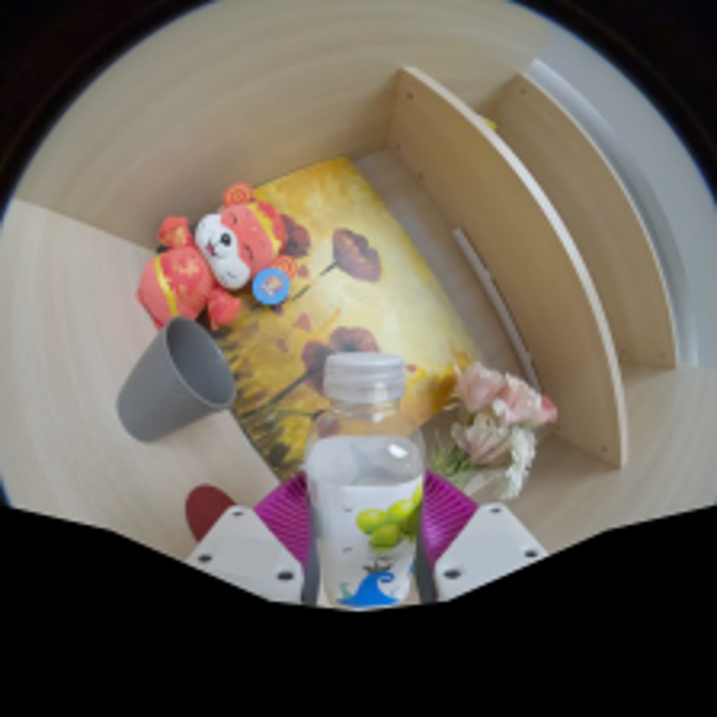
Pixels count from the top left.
[request] Report the depth value at the surface at (x=292, y=494). Tell me briefly.
[reply] The surface at (x=292, y=494) sits 0.116 m from the camera.
[request] Of the surface at (x=312, y=404) and the surface at (x=440, y=548), is the latter farther from the camera?
[reply] no
[request] Which of these two is further from the camera: the surface at (x=264, y=436), the surface at (x=129, y=286)? Use a full sentence.
[reply] Given the surface at (x=264, y=436) and the surface at (x=129, y=286), the farther one from the lens is the surface at (x=264, y=436).
[request] Please verify whether the lens is less than 0.2 m from the surface at (x=462, y=356).
[reply] no
[request] Guess how far the surface at (x=417, y=283) is from the lens. Use a full sentence.
[reply] In camera coordinates, the surface at (x=417, y=283) has a depth of 0.457 m.
[request] Using depth, how far is the surface at (x=129, y=286) from the surface at (x=417, y=283)? Use a full sentence.
[reply] Taking depth into account, the surface at (x=129, y=286) and the surface at (x=417, y=283) are 0.452 m apart.
